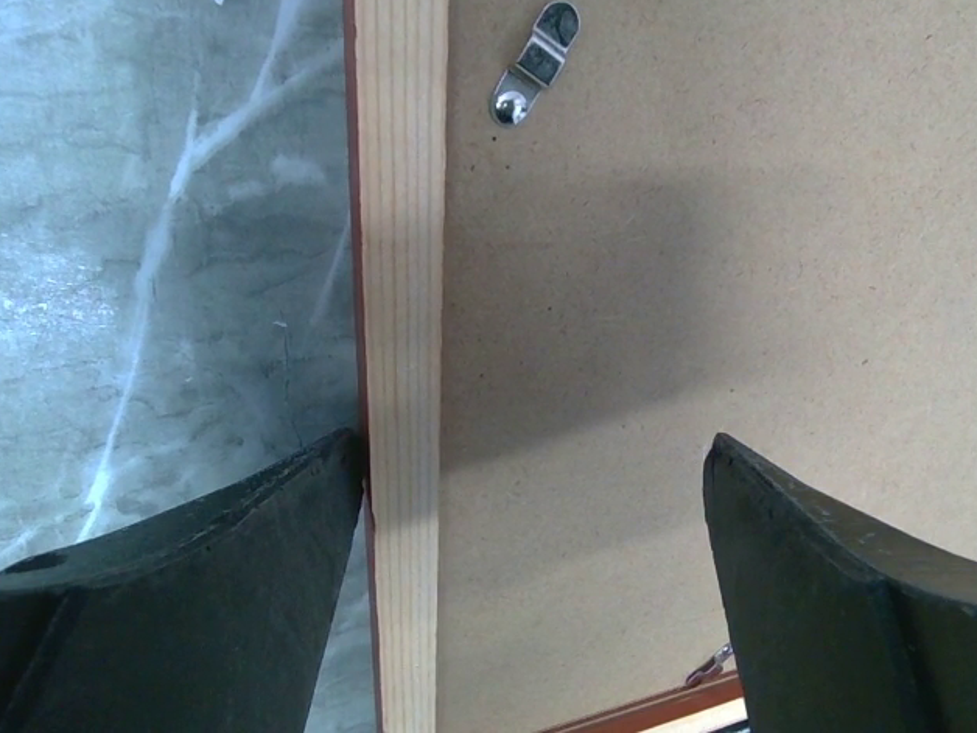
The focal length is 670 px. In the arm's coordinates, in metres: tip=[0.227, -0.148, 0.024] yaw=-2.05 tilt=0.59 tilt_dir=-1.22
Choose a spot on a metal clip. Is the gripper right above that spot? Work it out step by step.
Metal clip: pixel (714, 663)
Going straight down, the gripper lands at: (510, 412)
Offset right in the image ≈ 0.075 m
Offset up in the image ≈ -0.122 m
Image right, in the arm's axes = (cos(yaw), sin(yaw)) = (cos(-2.05), sin(-2.05)) = (-0.461, -0.887)
Image up, in the arm's axes = (-sin(yaw), cos(yaw)) = (0.887, -0.461)
Move = offset right · image right + offset up · image up = 0.075 · (-0.461, -0.887) + (-0.122) · (0.887, -0.461) = (-0.143, -0.010) m
New position = tip + move = (0.227, -0.148) + (-0.143, -0.010) = (0.084, -0.158) m
Length of the move = √((-0.143)² + (-0.010)²) = 0.143 m
Lined up (within 0.02 m)? 0.143 ≥ 0.02, so no
